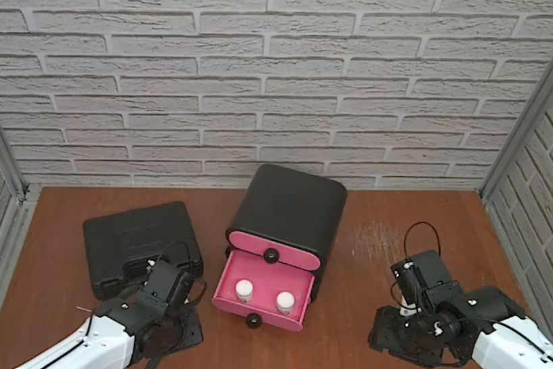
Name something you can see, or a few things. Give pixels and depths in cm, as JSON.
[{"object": "black plastic tool case", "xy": [110, 243], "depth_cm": 105.6}]
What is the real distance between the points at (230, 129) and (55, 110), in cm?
39.2
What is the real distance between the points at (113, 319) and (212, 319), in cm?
41.5
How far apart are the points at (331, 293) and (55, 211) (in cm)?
68.1
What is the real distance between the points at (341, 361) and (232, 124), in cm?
56.8
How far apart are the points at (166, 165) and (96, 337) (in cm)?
71.2
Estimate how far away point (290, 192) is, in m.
1.00
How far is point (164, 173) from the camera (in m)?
1.24
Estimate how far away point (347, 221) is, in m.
1.05
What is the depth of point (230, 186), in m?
1.25
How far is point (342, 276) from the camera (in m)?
1.07
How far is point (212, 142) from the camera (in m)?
1.16
